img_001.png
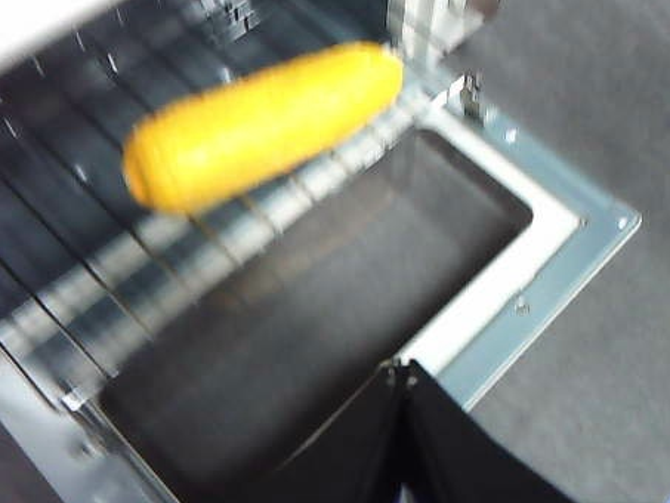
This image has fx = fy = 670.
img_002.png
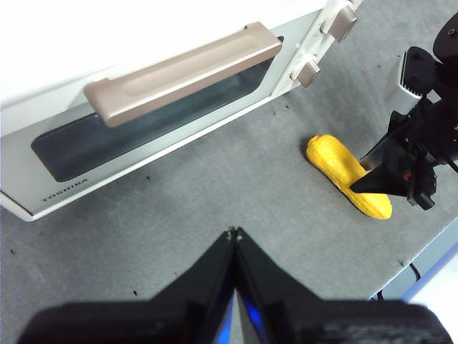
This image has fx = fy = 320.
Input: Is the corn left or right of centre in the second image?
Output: right
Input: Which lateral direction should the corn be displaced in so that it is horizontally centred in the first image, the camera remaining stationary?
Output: right
